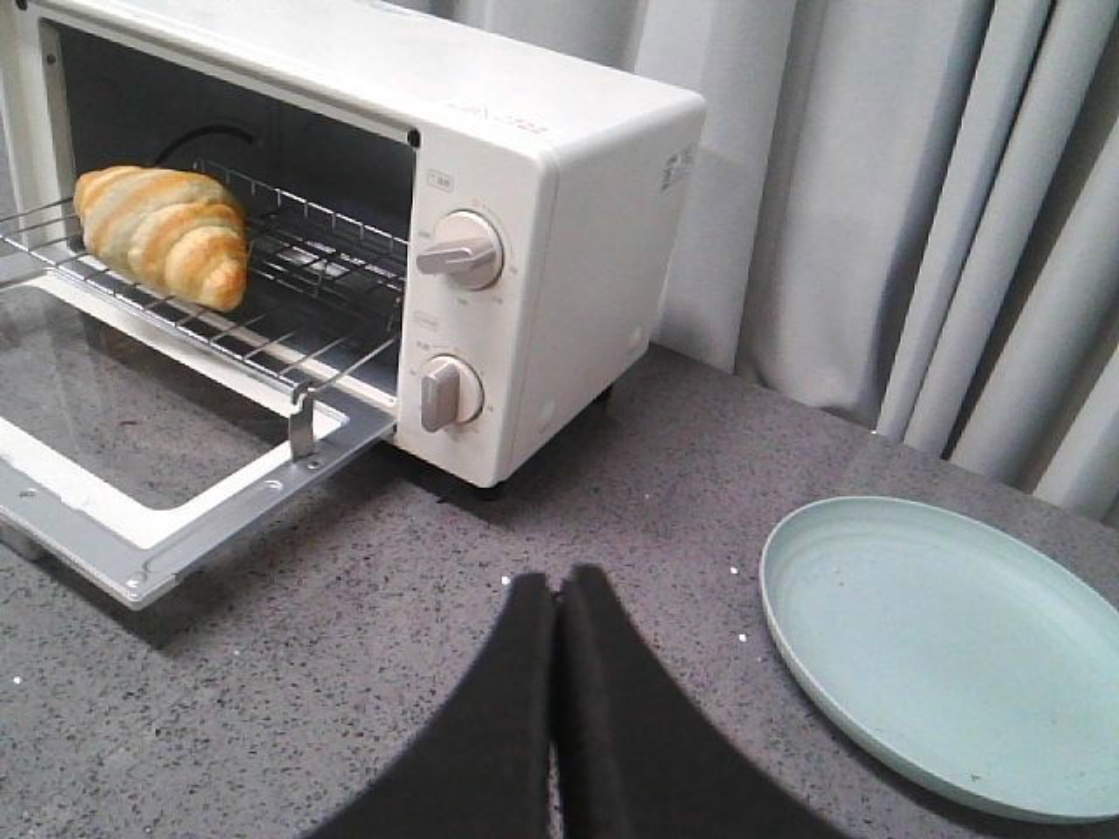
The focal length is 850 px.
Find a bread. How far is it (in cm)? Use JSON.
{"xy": [165, 228], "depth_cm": 45.8}
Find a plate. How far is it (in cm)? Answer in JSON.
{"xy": [962, 656], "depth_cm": 44.4}
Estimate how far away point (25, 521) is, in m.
0.36
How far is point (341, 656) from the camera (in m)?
0.38
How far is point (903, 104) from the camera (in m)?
0.56
